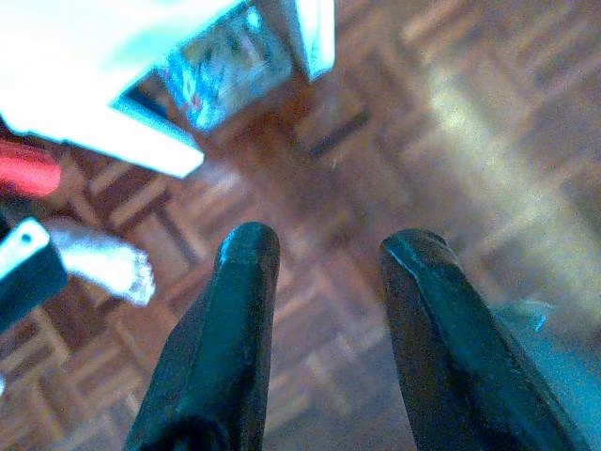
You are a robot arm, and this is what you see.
Camera distance of point (173, 235), in m? Tell me briefly.

Its depth is about 0.797 m.

How far does the camera sit from point (306, 161), in m? Tell me briefly.

0.760 m from the camera.

How far back from the lens is point (493, 202), in m? Tell me briefly.

The depth is 0.717 m.

distance from point (163, 287) to point (493, 202), in m? Tell me briefly.

Around 0.675 m.

What's the length of the vector from point (322, 365) to point (306, 161), in m? Tell me briefly.

Just about 0.409 m.

Give the depth of point (236, 182) relative to the camera. I need it in m. Tell me briefly.

About 0.780 m.

Give the depth of point (131, 306) relative to the camera. I need it in m. Tell me briefly.

Approximately 0.802 m.

Kindly provide the distance between point (131, 306) and point (173, 235). I need it in m. Tell me briefly.

Straight line: 0.175 m.

